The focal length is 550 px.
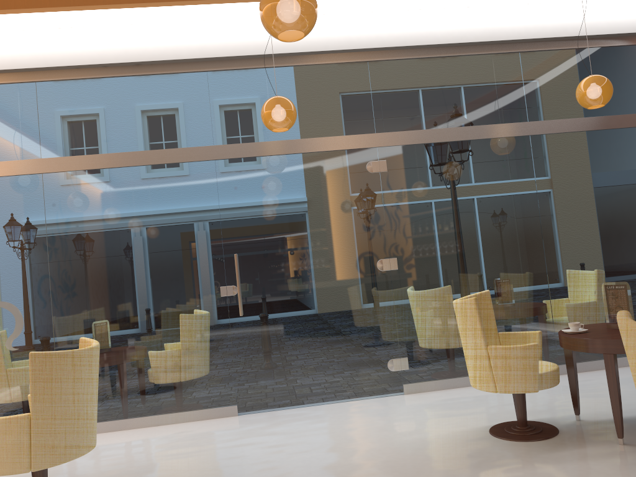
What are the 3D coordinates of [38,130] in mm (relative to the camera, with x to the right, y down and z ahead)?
(-2686, -1043, 5298)

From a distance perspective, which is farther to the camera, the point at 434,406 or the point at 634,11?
the point at 634,11

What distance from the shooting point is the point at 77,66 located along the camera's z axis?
17.4ft

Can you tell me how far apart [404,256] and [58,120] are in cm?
363

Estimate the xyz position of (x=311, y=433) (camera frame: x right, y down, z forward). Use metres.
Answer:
(-0.05, 1.58, 4.48)

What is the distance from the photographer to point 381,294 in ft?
18.1

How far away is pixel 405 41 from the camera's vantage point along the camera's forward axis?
5.63 meters

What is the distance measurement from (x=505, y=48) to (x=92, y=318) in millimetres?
5003

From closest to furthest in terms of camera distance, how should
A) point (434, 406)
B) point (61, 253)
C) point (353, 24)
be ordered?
1. point (434, 406)
2. point (61, 253)
3. point (353, 24)

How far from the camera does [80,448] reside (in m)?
3.27

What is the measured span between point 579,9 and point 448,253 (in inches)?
117

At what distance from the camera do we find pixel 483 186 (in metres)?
5.70

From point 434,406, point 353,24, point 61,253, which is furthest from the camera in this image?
point 353,24

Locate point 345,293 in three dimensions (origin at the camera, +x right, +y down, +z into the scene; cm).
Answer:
(28, 55, 548)

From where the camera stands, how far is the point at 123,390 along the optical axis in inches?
205

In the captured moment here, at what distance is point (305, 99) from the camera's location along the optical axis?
5.58 meters

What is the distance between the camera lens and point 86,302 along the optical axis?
5231mm

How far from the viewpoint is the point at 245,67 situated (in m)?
5.53

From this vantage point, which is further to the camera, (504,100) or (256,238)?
(504,100)

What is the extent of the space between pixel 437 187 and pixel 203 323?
8.89 feet

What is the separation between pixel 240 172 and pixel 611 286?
3395 millimetres

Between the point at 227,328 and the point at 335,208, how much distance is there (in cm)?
159
